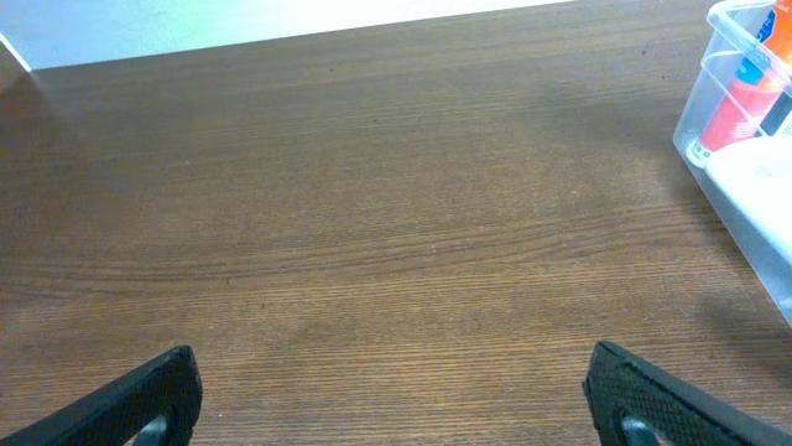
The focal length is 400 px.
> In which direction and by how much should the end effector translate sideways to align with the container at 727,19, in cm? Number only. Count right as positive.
+20.5
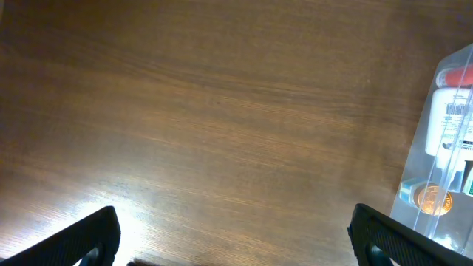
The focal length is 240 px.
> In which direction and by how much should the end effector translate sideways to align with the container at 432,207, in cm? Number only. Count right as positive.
+25.6
